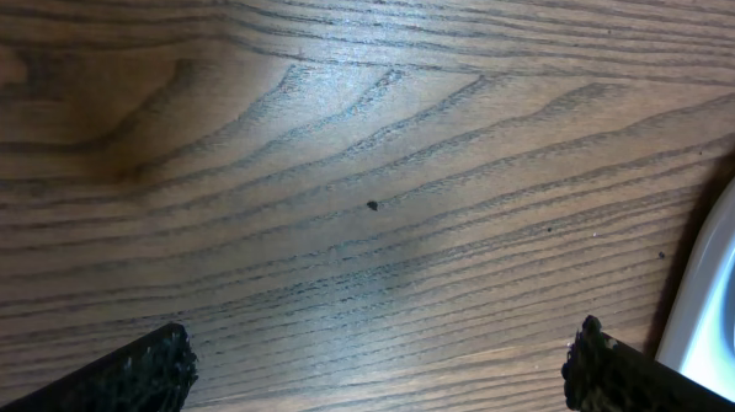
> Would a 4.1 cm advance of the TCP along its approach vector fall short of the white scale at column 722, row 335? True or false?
true
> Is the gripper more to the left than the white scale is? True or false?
true
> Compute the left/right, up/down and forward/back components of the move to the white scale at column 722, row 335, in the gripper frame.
16.9 cm to the right, 7.4 cm down and 8.0 cm forward
